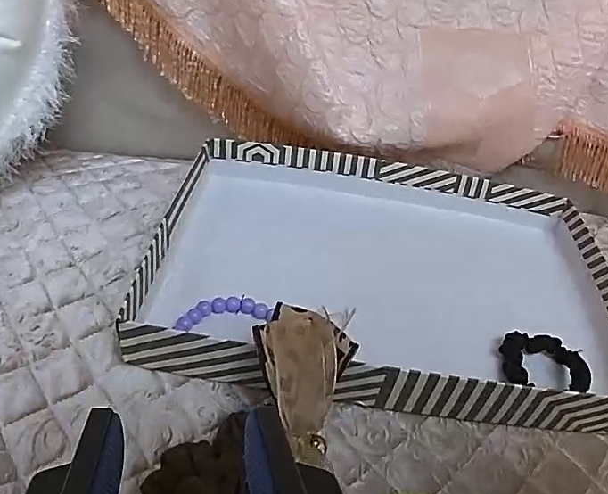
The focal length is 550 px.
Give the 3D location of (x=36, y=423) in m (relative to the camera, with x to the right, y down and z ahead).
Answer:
(-0.142, 0.095, 0.259)

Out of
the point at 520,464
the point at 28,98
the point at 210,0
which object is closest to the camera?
the point at 520,464

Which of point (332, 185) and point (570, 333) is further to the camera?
point (332, 185)

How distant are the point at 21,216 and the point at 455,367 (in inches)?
13.86

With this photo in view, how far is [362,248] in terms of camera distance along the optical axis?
0.415m

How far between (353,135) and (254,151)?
8.5cm

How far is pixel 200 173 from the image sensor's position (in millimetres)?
438

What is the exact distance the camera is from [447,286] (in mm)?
392

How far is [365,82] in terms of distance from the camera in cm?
45.8

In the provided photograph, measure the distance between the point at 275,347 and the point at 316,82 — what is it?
9.66 inches

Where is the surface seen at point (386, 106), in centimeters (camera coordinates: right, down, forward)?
(7.2, -11.7, 45.1)

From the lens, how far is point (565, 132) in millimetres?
468

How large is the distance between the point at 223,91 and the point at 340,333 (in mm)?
303

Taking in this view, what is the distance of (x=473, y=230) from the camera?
0.455 m

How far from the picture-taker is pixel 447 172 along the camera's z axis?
0.456 m

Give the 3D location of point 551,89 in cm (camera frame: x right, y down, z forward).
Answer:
(22.2, -13.7, 43.4)

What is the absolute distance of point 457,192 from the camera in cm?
46.5

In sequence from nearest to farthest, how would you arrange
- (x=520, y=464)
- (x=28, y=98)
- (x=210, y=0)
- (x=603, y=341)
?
(x=520, y=464)
(x=603, y=341)
(x=28, y=98)
(x=210, y=0)

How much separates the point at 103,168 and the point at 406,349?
1.127 ft

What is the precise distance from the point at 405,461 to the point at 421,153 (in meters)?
0.280

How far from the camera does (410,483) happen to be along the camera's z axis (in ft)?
0.863

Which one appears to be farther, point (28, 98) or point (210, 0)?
point (210, 0)

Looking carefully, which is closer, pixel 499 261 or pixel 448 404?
pixel 448 404
